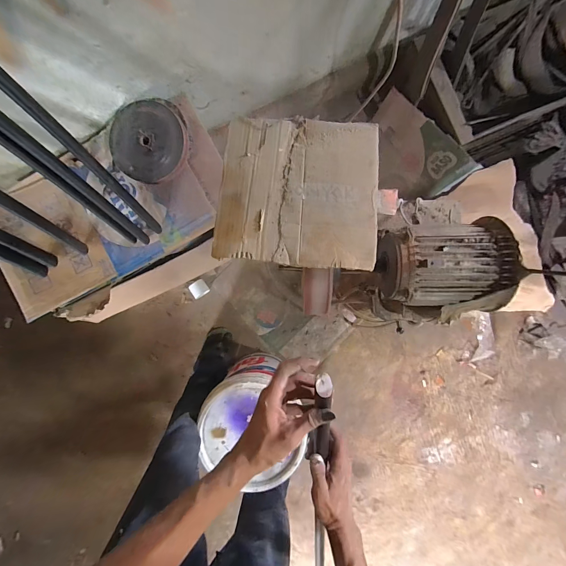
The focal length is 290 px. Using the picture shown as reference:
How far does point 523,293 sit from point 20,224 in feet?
5.364

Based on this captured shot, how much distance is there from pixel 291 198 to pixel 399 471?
4.218ft

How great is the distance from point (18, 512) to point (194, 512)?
58.57 inches

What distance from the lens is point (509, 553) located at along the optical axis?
1223 mm

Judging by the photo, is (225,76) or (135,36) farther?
(225,76)

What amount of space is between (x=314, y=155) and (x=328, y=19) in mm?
658

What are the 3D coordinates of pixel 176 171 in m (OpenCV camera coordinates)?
(-0.281, -0.295, 0.749)

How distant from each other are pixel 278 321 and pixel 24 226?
0.845m

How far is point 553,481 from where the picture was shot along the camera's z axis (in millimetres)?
1216

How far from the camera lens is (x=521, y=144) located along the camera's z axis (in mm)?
1063

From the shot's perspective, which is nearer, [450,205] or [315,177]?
[315,177]

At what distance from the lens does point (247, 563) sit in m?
0.619

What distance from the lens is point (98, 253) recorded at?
0.786m

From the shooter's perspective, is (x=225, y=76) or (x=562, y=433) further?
(x=562, y=433)

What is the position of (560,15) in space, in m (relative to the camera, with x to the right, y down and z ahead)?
(0.950, -0.915, 0.981)

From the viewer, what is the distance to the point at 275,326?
45.66 inches

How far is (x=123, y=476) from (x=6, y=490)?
455mm

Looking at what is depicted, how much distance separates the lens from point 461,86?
1.027m

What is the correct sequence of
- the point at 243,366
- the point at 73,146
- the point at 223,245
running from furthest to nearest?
1. the point at 243,366
2. the point at 73,146
3. the point at 223,245

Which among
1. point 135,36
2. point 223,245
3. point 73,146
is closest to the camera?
point 223,245

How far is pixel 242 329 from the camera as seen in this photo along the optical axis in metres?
1.143

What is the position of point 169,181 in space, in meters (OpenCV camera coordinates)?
(-0.301, -0.269, 0.754)

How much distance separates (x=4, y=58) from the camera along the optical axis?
21.39 inches
